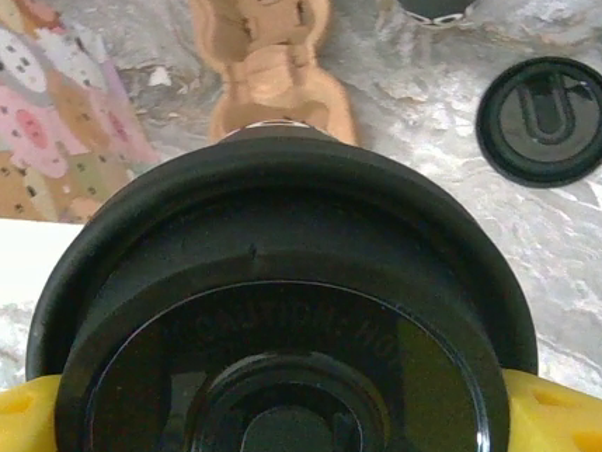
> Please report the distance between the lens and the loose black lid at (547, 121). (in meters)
0.362 m
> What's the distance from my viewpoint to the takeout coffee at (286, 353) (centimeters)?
7.5 cm
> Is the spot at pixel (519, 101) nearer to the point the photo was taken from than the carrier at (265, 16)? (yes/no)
yes
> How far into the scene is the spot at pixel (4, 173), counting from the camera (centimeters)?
27.5 cm
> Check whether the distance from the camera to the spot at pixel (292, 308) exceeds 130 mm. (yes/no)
no
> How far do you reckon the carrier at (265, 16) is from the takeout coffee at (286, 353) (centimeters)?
40.2 cm
